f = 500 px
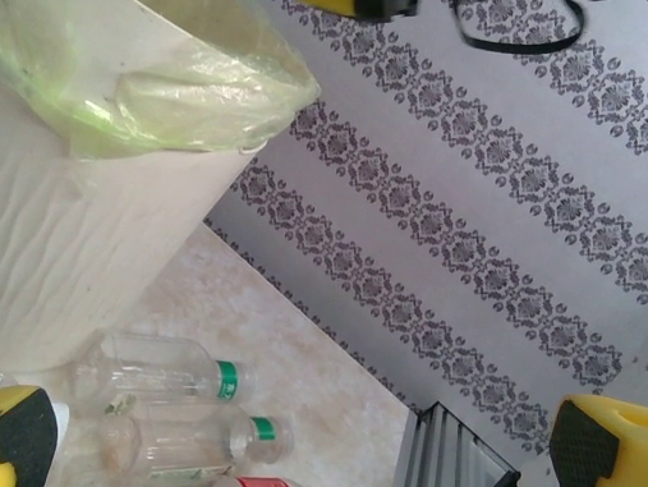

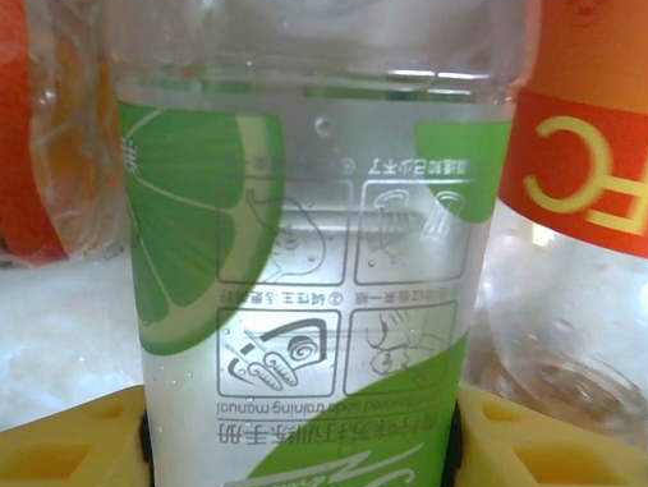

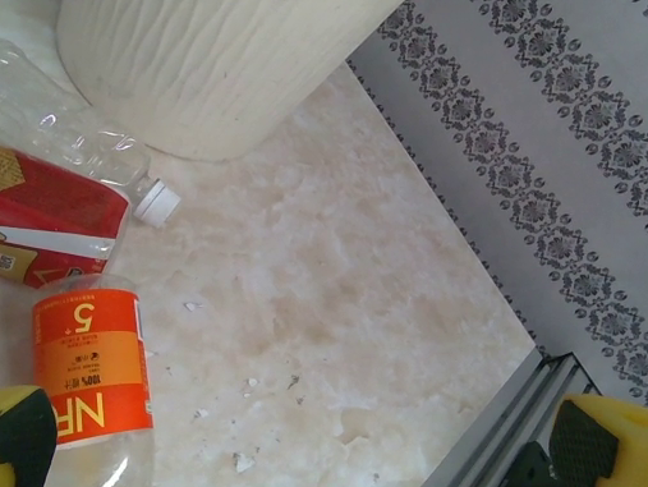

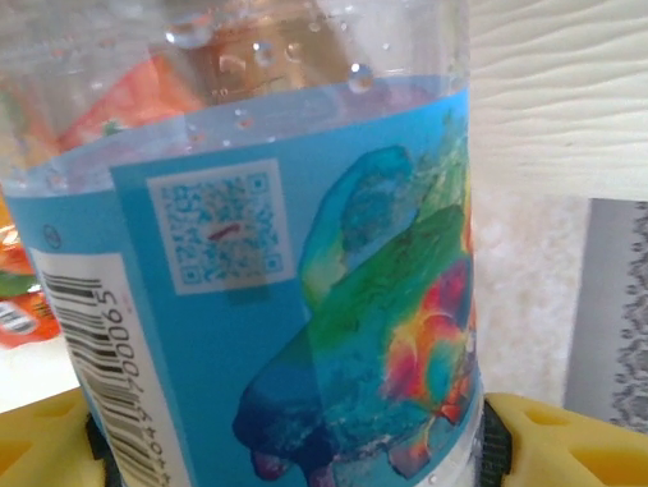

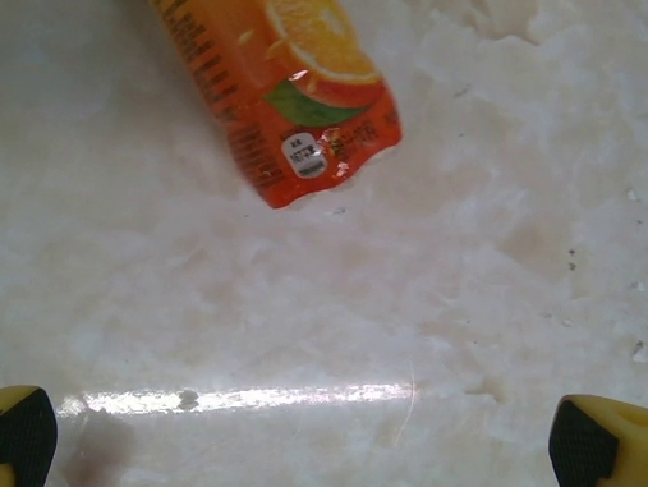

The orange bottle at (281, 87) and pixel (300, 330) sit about 116 millimeters from each other.
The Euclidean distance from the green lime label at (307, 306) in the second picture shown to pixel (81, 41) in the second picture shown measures 43 millimeters.
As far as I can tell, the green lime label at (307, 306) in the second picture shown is 62 millimeters from the camera.
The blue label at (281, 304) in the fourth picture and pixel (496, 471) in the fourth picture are 57 millimeters apart.
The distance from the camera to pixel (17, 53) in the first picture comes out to 230 millimeters.
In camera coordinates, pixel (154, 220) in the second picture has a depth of 60 millimeters.
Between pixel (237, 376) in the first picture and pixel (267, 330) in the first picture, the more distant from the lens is pixel (267, 330) in the first picture.
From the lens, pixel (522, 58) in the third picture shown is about 676 millimeters away.
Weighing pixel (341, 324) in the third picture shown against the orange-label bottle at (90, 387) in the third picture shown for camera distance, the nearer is the orange-label bottle at (90, 387) in the third picture shown.
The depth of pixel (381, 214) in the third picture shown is 600 millimeters.
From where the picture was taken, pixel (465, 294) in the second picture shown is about 70 millimeters away.
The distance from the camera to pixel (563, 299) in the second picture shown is 153 millimeters.
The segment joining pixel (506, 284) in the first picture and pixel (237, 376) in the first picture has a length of 424 millimeters.
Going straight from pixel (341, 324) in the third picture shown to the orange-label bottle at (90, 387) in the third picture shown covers 256 millimeters.
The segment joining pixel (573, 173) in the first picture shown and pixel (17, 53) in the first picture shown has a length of 636 millimeters.
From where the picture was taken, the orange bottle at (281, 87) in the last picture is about 153 millimeters away.
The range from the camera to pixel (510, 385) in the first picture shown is 748 millimeters.
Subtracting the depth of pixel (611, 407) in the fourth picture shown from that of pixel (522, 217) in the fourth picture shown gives -156 millimeters.
